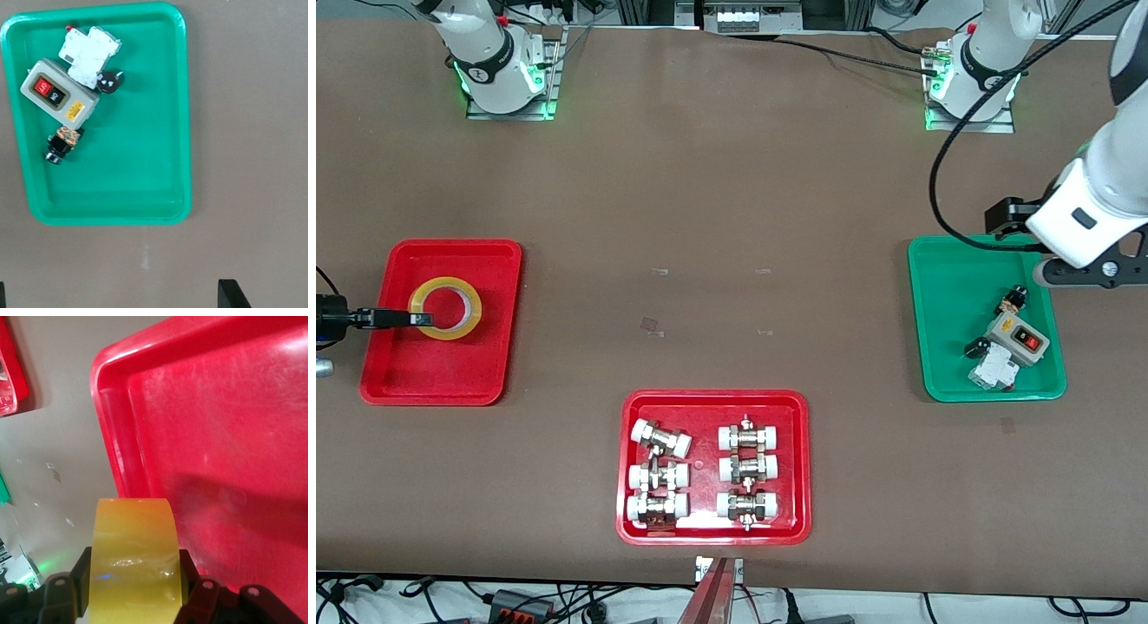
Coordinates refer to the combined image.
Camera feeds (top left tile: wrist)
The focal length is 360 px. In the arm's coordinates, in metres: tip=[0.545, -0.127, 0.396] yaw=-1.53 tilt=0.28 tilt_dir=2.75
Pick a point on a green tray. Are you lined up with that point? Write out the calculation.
Green tray: pixel (152, 109)
Spot straight below the gripper: (160, 104)
Gap right in the image ≈ -0.012 m
Gap up in the image ≈ -0.009 m
Image right, in the arm's axes = (cos(yaw), sin(yaw)) = (cos(-1.53), sin(-1.53)) = (0.041, -0.999)
Image up, in the arm's axes = (-sin(yaw), cos(yaw)) = (0.999, 0.041)
Move = gap right × image right + gap up × image up = -0.012 × (0.041, -0.999) + (-0.009) × (0.999, 0.041) = (-0.009, 0.012) m
New position = tip + move = (0.545, -0.127) + (-0.009, 0.012) = (0.536, -0.115) m
Length of the move = √((-0.009)² + 0.012²) = 0.015 m
Lined up (within 0.02 m)? 0.015 < 0.02, so yes
